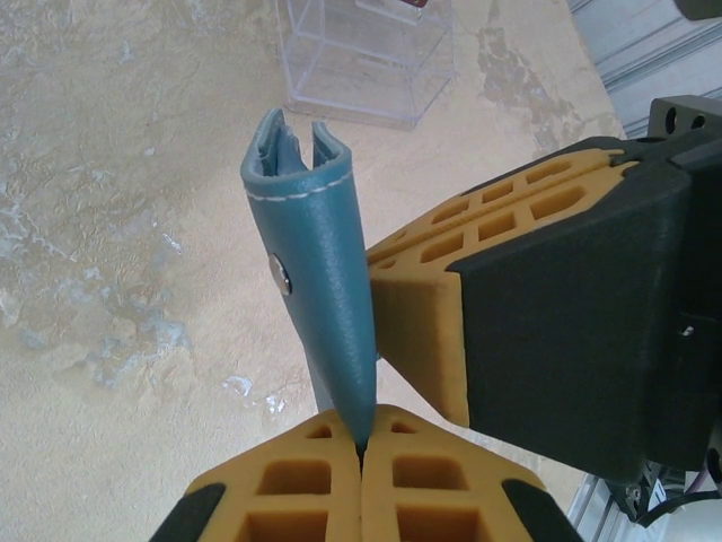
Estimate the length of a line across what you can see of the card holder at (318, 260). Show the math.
True size ≈ 1.4 cm
Edges: (279, 288), (368, 275)
Apparent size = sqrt((368 - 279)^2 + (288 - 275)^2) = 90 px
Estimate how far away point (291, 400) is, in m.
0.237
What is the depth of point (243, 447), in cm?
21.9
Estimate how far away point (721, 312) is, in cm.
7.3
